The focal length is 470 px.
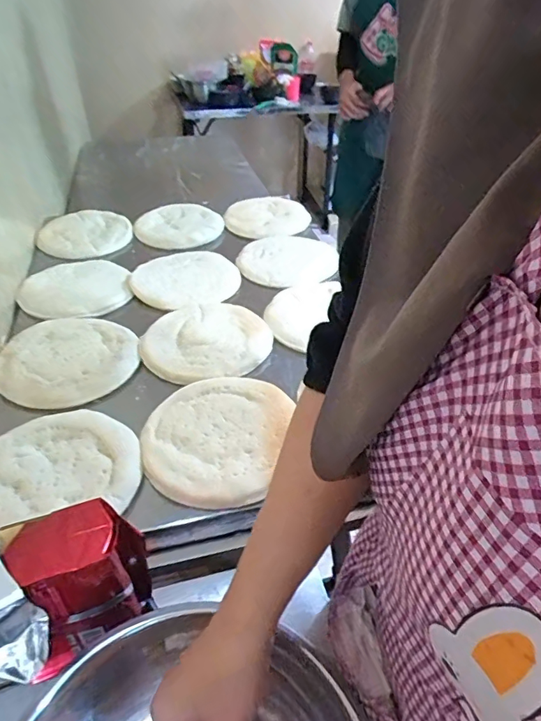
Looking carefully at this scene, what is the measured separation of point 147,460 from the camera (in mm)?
550

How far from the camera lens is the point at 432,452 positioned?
182 millimetres

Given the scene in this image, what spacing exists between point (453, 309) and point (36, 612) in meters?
0.369

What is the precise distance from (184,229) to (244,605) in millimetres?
915

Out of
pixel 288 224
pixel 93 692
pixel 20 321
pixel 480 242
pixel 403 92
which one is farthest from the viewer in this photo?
pixel 288 224

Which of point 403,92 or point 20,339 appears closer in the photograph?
point 403,92

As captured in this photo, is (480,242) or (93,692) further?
(93,692)

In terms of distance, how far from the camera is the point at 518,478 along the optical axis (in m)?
0.132

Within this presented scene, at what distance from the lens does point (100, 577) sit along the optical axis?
1.274 ft

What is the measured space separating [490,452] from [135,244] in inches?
40.51

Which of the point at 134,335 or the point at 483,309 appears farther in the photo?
the point at 134,335

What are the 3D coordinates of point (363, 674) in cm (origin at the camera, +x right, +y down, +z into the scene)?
(7.0, 23.5, 35.1)

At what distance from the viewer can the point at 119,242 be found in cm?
105.2

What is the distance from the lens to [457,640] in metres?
0.164

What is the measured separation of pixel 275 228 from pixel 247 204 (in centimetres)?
13.7

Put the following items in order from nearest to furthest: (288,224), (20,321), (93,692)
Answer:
(93,692) → (20,321) → (288,224)

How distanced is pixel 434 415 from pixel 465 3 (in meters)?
0.147

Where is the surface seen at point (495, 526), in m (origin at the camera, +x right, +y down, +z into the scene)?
(0.068, 0.050, 0.142)

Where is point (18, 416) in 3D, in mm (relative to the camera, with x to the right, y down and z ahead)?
(-337, 75, 627)

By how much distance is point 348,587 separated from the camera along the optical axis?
37.8cm

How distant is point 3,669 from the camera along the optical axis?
0.343m

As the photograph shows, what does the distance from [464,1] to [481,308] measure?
10.8 centimetres

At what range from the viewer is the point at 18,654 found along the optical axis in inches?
13.67
